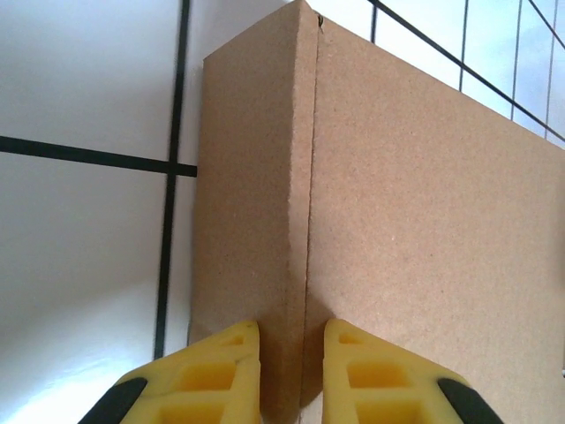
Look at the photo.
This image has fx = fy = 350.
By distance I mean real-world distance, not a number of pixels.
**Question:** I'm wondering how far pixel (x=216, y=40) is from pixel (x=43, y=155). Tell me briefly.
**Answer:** About 0.069 m, straight-line.

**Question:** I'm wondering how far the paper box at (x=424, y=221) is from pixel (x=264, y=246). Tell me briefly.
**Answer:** About 0.061 m, straight-line.

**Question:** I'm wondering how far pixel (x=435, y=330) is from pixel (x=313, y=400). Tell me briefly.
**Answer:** About 0.064 m, straight-line.

